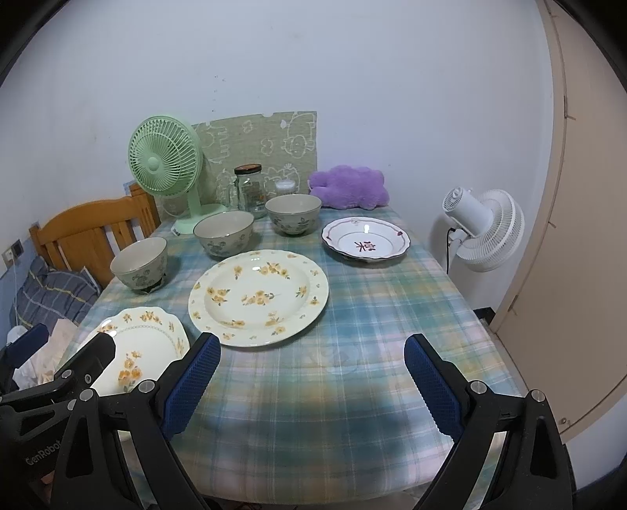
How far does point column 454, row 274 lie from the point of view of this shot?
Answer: 98.1 cm
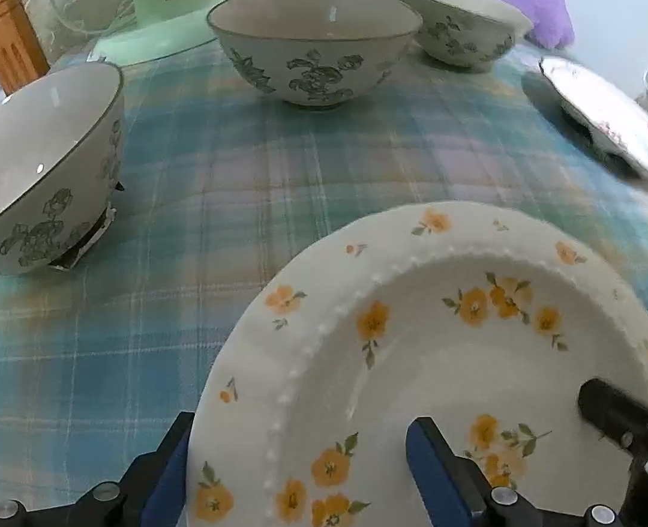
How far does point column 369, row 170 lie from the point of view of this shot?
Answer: 19.9 cm
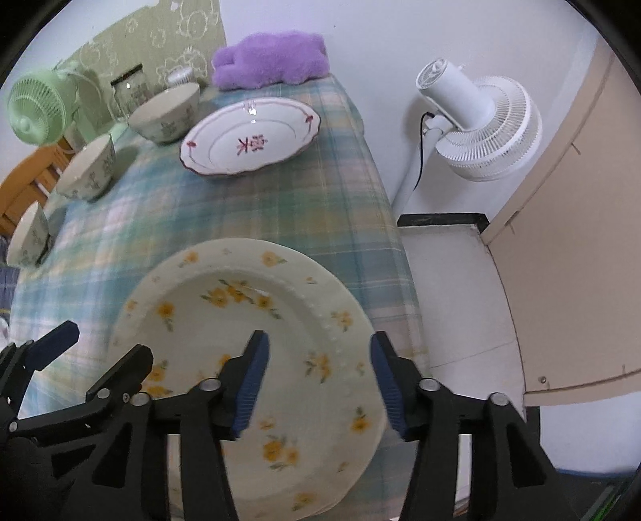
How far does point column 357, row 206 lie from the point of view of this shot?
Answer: 23.8 cm
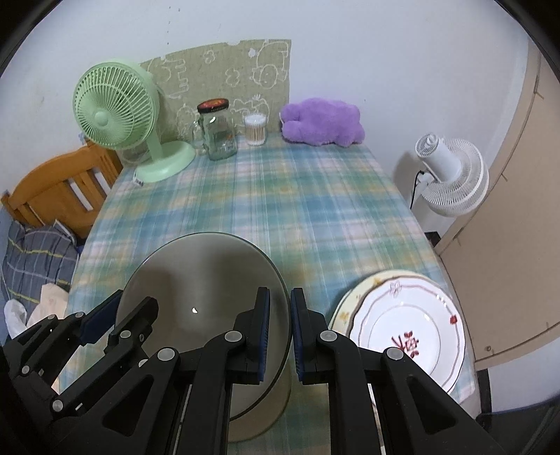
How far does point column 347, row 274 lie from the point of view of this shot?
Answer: 30.9 cm
